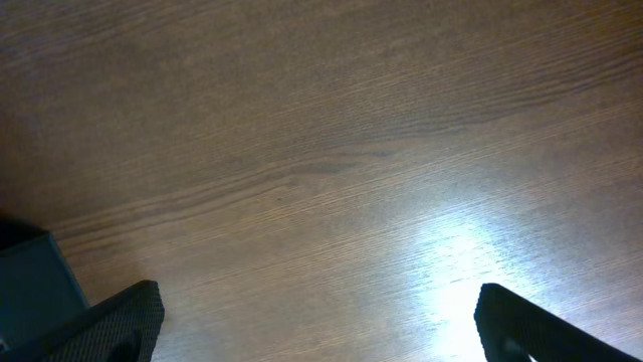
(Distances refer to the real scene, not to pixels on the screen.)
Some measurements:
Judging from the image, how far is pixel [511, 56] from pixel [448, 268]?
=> About 217 mm.
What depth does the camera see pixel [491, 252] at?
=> About 341 mm.
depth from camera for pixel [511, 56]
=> About 304 mm.
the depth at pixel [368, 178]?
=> About 320 mm.
